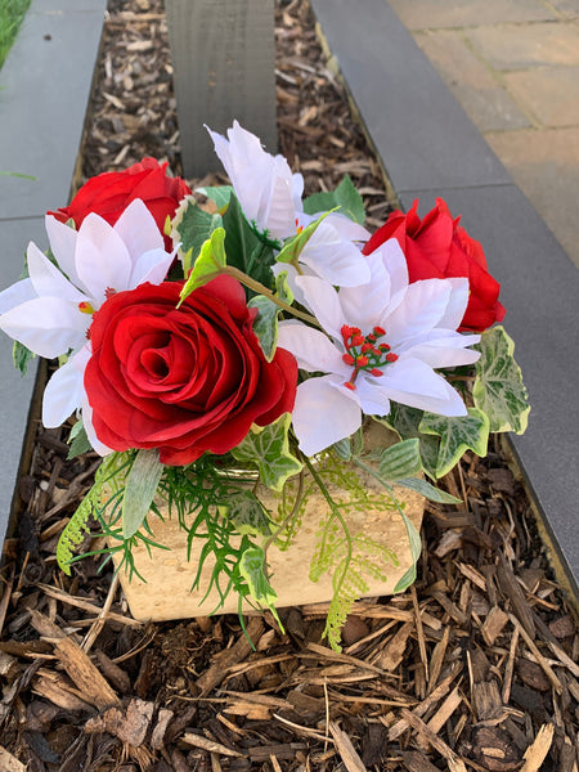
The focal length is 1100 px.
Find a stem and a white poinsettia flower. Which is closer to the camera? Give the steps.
Stem: at (268, 294), depth ≈ 46.9 cm
White poinsettia flower: at (376, 348), depth ≈ 51.7 cm
Comparison: 46.9 < 51.7
Closer to the camera: stem
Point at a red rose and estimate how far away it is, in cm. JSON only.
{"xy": [183, 372], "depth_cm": 46.2}
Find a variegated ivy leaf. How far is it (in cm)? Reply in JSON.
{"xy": [501, 384], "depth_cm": 56.8}
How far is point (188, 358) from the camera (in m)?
0.464
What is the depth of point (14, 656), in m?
0.690
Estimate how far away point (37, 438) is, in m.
0.836
